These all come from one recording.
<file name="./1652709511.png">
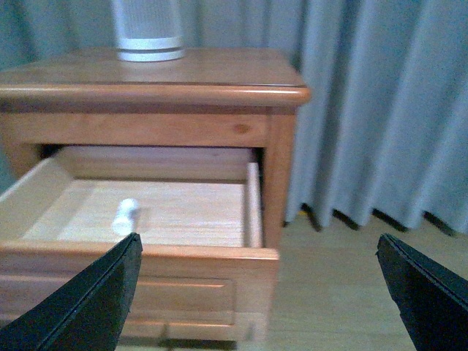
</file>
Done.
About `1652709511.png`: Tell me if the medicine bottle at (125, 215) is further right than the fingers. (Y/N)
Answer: N
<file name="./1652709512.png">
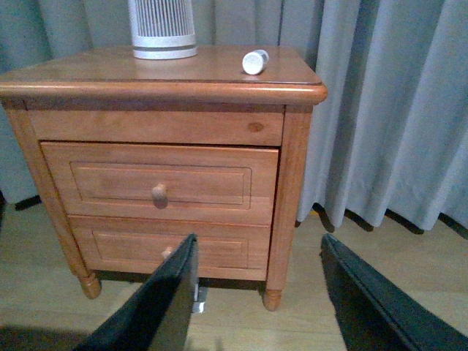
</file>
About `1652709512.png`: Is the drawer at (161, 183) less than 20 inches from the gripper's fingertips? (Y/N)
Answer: Y
